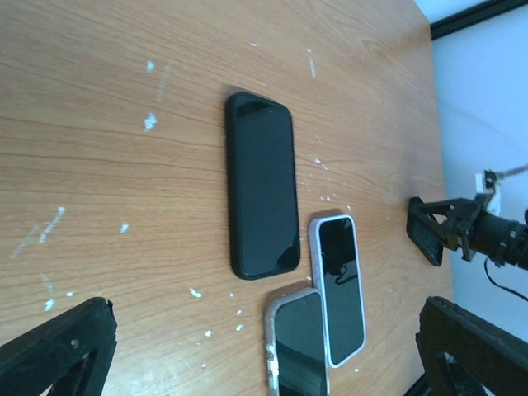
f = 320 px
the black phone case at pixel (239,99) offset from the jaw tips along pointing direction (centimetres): 19.5
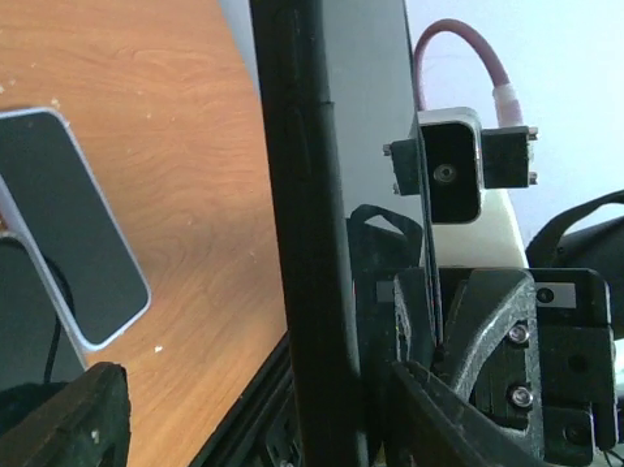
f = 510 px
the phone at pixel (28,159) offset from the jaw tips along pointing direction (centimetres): 21.4
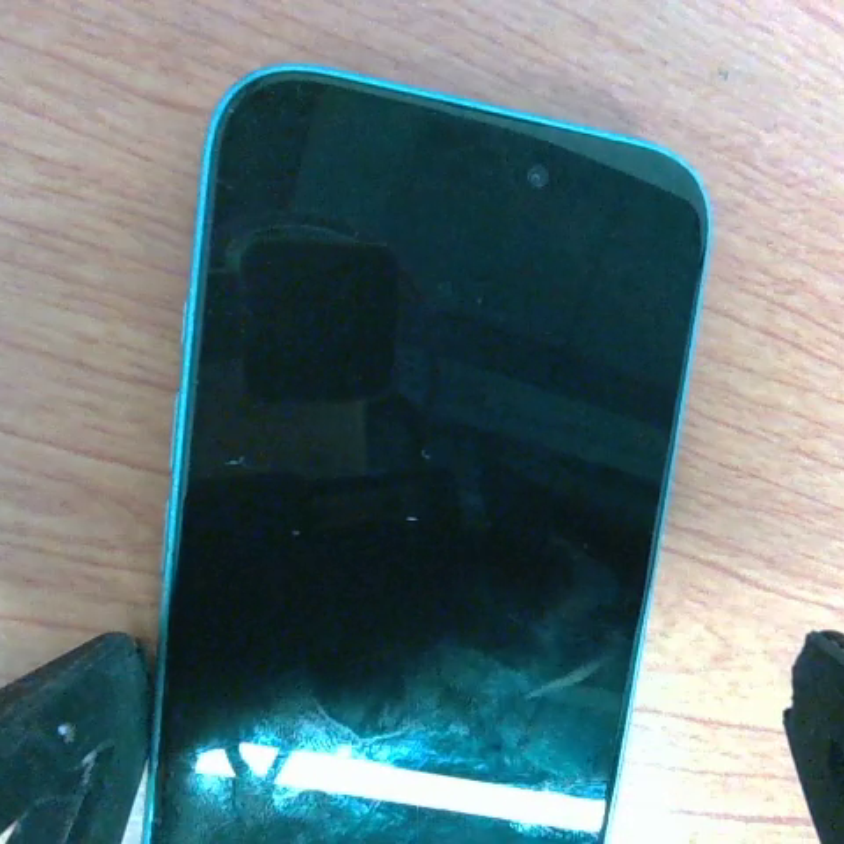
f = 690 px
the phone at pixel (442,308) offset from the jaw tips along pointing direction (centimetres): 2.2
